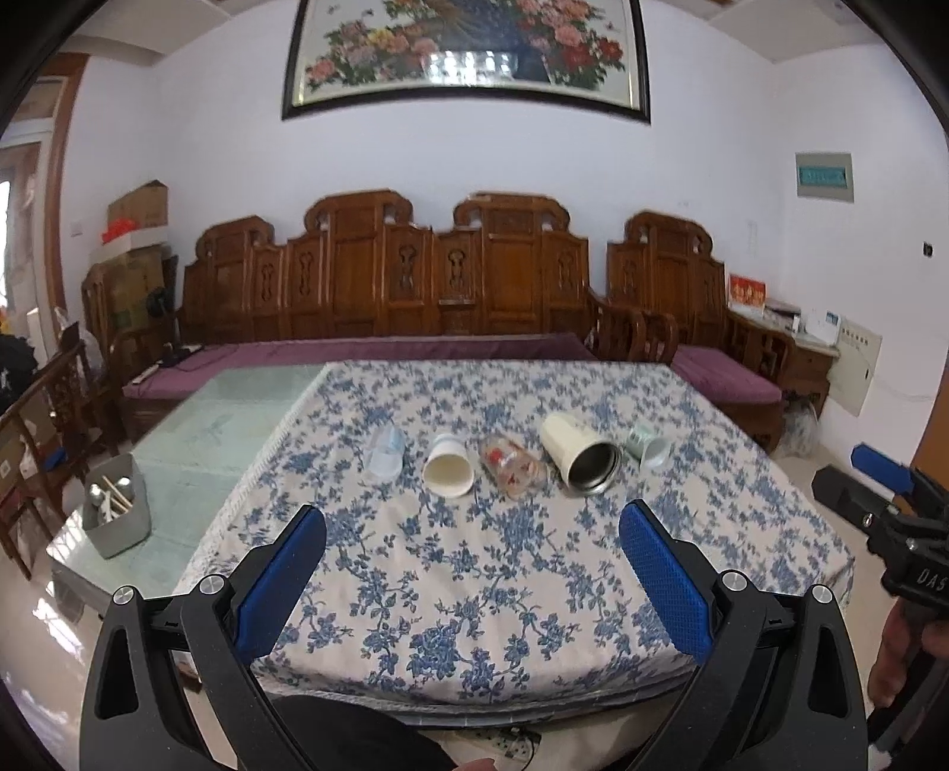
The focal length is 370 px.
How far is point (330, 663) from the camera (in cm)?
26.5
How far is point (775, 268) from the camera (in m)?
1.492
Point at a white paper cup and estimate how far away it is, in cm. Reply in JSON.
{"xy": [449, 472], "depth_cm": 49.3}
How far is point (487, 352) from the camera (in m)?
1.373
